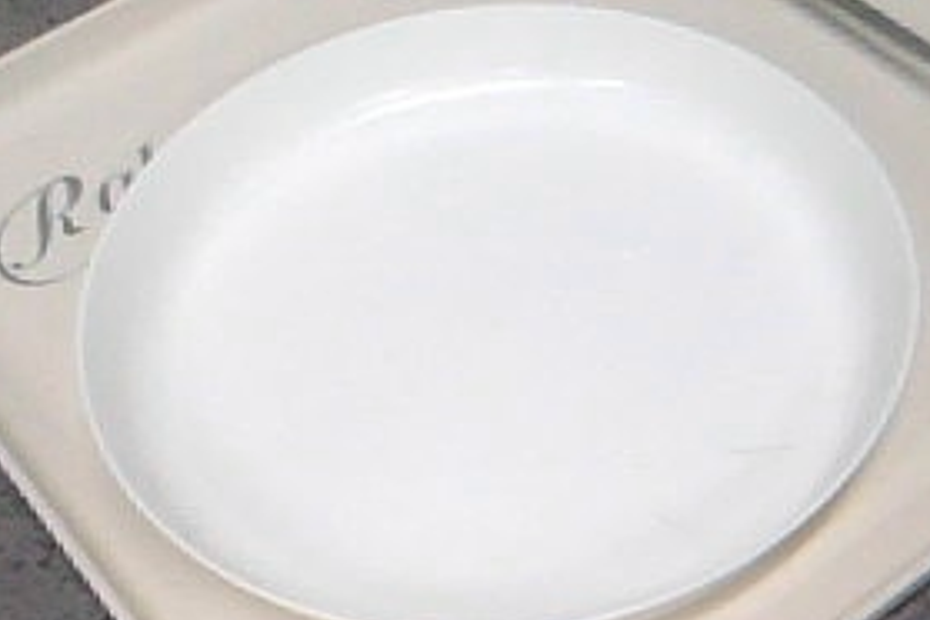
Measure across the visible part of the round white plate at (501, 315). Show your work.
Physical size ≈ 18.3 cm
Edges: (81, 326), (915, 326)
Apparent size = 915 - 81 = 834 px
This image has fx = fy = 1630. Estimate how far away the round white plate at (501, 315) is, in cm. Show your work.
Depth = focal length · physical size / apparent size = 1630 · 18.3 / 834 = 35.8 cm
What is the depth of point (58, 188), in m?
0.419
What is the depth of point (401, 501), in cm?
34.8
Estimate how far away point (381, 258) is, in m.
0.392
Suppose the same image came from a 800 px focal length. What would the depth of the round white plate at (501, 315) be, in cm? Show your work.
Depth = focal length · physical size / apparent size = 800 · 18.3 / 834 = 17.6 cm
